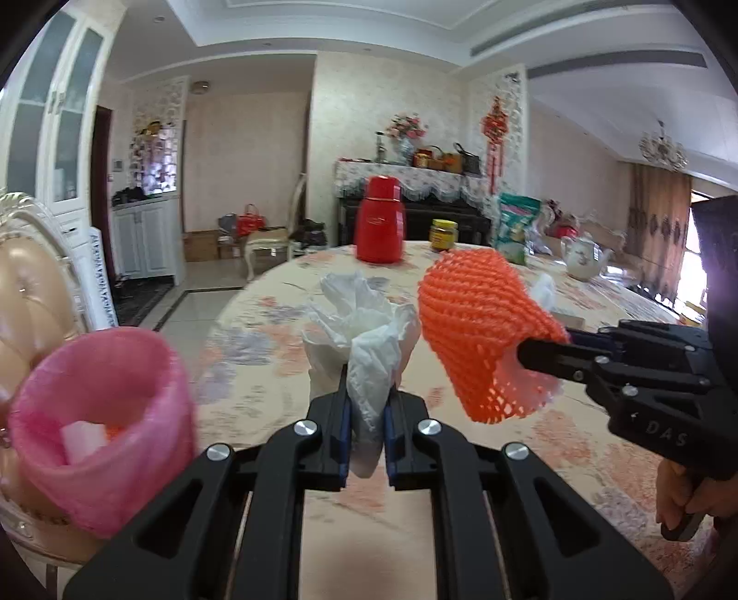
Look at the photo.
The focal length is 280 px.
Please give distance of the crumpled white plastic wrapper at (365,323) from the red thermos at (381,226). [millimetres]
approx 641 millimetres

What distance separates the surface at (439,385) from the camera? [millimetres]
300 millimetres from the camera.

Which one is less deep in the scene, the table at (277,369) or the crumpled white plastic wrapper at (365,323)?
The crumpled white plastic wrapper is closer to the camera.

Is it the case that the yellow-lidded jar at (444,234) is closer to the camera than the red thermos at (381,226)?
no

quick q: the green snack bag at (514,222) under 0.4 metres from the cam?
no

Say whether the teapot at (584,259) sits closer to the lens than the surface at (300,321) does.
no

